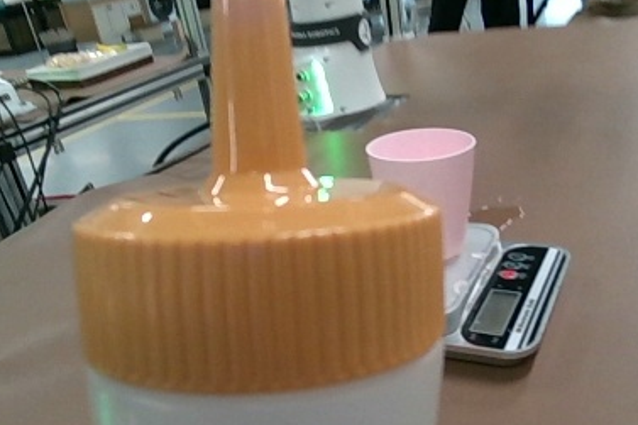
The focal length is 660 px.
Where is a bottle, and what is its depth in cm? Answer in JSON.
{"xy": [266, 424], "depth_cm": 7.7}
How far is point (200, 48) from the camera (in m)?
1.942
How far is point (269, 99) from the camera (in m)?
0.091
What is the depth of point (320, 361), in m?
0.077
